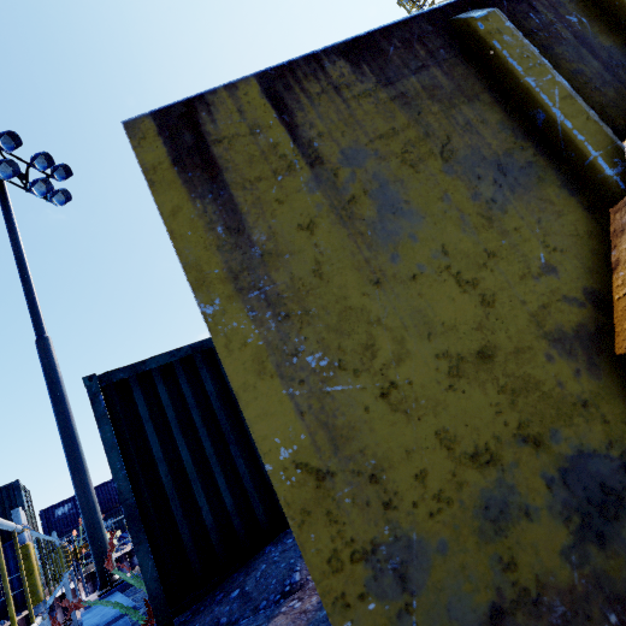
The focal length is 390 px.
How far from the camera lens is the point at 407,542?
21.5 inches

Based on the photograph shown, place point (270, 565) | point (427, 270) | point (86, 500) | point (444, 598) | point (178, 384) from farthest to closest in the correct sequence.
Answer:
point (86, 500) > point (178, 384) > point (270, 565) > point (427, 270) > point (444, 598)

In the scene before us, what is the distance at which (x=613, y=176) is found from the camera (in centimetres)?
65

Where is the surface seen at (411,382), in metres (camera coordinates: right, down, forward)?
(0.15, 0.11, 0.60)

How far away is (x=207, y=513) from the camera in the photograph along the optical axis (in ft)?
14.0

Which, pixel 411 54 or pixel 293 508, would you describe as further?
pixel 411 54

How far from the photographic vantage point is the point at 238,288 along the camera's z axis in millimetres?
649

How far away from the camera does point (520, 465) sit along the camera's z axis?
0.57 meters

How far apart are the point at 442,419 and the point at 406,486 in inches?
4.3

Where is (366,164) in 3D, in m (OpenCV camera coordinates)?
(0.10, -0.28, 0.72)

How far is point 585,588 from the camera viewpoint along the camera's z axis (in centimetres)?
53

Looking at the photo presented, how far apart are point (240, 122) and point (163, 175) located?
184 millimetres

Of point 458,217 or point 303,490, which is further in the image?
point 458,217

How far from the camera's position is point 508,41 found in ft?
2.43

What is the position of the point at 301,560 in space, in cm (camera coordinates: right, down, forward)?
(-10, 213, 346)

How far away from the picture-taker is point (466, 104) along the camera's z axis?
754 mm

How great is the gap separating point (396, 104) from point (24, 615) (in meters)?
19.5

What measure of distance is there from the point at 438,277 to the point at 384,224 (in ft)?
0.44

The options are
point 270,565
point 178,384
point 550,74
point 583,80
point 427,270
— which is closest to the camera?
point 427,270

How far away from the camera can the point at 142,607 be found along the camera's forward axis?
5414 mm

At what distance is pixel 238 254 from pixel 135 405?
4.40m

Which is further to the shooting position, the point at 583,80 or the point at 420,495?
the point at 583,80

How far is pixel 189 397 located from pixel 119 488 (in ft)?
3.66
